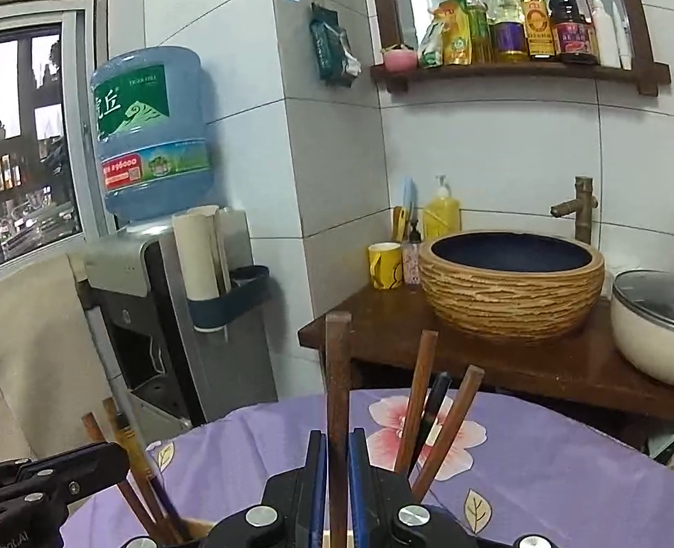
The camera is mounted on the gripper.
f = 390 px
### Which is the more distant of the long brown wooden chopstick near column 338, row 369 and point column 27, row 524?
long brown wooden chopstick near column 338, row 369

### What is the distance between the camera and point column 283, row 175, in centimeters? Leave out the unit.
80.0

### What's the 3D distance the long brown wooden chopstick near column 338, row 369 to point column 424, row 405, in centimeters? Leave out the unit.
6.1

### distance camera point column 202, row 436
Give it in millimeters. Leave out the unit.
478

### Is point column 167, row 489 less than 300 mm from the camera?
no

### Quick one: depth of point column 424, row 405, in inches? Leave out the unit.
6.4

